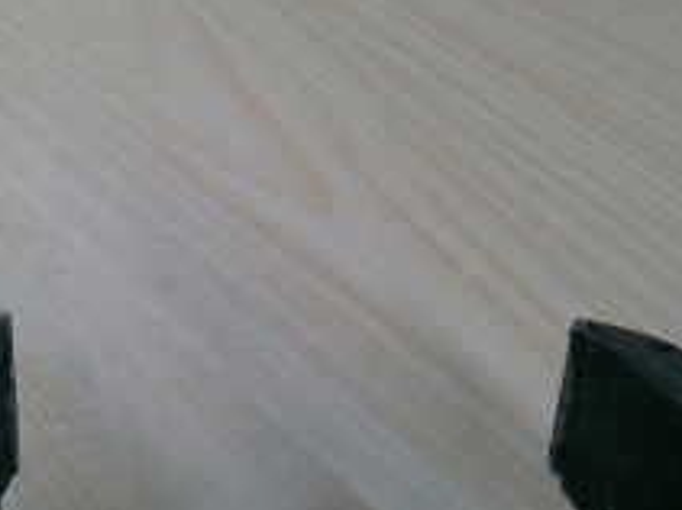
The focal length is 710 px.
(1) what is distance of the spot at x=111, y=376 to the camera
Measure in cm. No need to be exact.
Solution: 12 cm
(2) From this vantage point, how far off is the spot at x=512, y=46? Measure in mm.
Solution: 208 mm
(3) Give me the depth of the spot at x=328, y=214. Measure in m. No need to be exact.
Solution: 0.16 m
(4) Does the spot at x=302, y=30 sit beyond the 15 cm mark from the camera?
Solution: yep
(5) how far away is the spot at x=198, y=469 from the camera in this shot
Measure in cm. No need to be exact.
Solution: 12 cm
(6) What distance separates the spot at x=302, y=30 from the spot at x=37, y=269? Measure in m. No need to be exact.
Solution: 0.10 m
